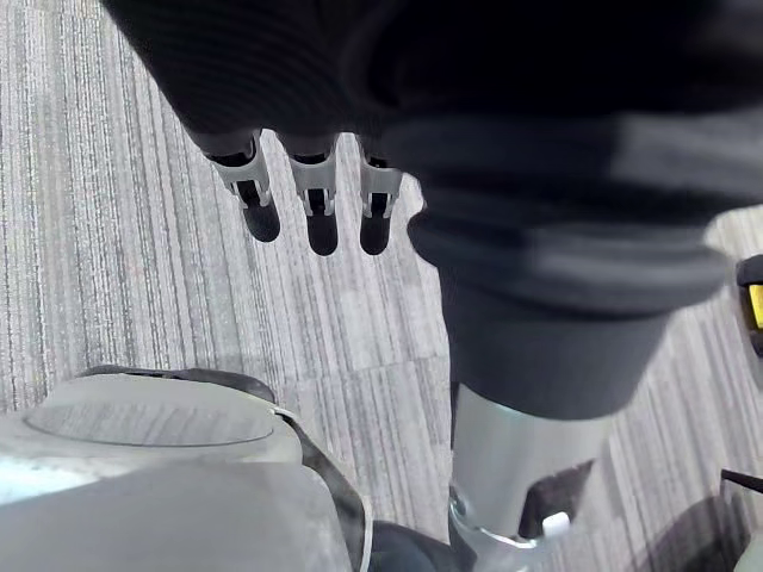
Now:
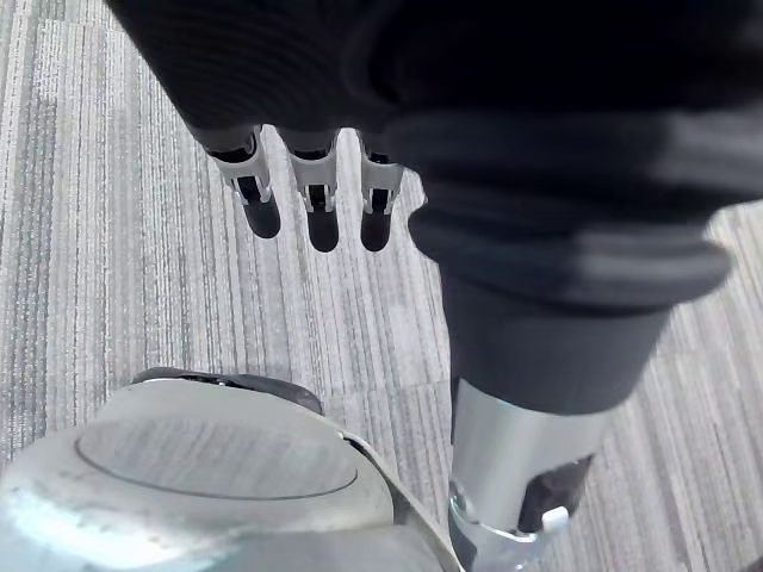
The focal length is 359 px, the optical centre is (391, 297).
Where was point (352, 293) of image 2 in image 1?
[302, 281]
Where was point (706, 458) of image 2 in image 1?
[641, 420]
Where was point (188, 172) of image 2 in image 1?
[122, 160]
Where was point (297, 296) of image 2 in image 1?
[246, 286]
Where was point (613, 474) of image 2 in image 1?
hidden
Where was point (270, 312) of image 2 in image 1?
[217, 304]
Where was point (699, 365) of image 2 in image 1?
hidden
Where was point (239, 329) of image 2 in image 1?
[185, 323]
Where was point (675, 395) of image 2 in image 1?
hidden
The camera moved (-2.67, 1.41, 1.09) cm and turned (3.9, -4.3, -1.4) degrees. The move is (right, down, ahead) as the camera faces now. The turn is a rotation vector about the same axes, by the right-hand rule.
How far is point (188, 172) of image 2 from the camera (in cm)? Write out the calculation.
Match in image 1: (122, 160)
Lens distortion: small
Corrected for the turn = (122, 160) rotated by (-3.9, 4.3, 1.4) degrees = (170, 188)
Disparity in x = 170 - 188 = -18 px
Pixels from centre = 170 - 391 = -221 px
Depth = (focal length · move right - pixels from centre · move ahead) / disparity = (359 · (-2.67) - (-221) · 1.09) / (-18) = (-958.53 - (-240.89)) / (-18) = -717.64 / (-18) = 39.9 cm
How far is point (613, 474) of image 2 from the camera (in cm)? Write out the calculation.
Match in image 1: hidden, so can't triangulate
Depth by eye ≈ 54.2 cm
